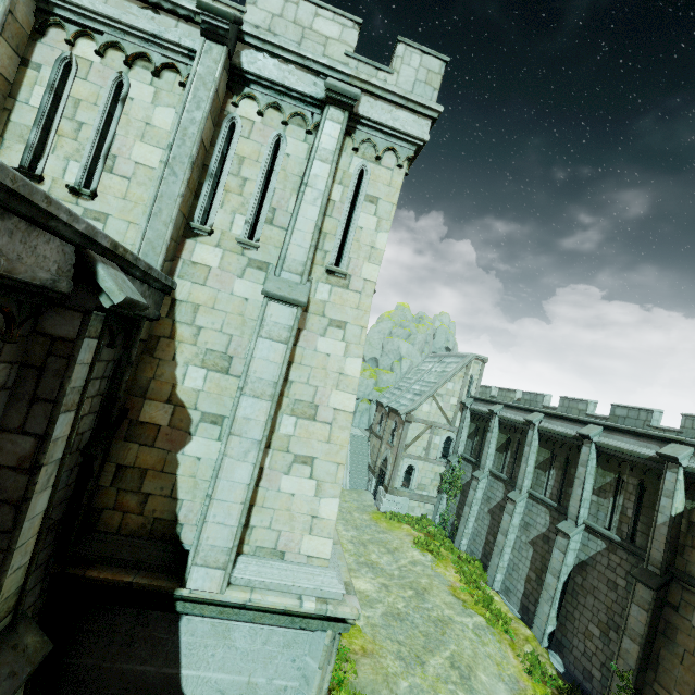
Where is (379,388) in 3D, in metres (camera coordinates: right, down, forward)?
(3.77, 4.94, 41.66)

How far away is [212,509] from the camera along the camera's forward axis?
20.4 feet

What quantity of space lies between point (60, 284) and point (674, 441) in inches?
725

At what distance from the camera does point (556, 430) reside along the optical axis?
18305 millimetres

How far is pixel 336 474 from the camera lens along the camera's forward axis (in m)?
7.20

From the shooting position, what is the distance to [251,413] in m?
6.53

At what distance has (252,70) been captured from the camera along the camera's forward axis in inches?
281

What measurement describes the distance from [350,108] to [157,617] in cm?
1055

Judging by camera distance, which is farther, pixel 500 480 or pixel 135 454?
pixel 500 480

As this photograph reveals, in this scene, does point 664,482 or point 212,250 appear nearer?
point 212,250

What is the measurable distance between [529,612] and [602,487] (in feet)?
23.4

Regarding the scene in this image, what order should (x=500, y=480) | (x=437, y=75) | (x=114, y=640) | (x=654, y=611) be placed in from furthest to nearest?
(x=500, y=480) > (x=654, y=611) > (x=437, y=75) > (x=114, y=640)

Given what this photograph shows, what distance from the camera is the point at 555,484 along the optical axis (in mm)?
17857

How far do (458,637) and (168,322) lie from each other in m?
16.2

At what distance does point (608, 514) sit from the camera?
1484 cm

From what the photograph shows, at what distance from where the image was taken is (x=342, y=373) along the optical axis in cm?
743

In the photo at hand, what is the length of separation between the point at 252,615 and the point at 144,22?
11461mm

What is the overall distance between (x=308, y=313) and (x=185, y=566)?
5.20 meters

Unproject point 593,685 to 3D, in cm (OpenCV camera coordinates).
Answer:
(930, 1280, 1318)

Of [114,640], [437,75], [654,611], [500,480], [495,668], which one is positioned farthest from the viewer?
[500,480]

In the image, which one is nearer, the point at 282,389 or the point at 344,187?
the point at 282,389

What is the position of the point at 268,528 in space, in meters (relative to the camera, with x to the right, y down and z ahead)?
(-1.56, 3.54, 6.84)

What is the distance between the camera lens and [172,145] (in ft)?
21.4
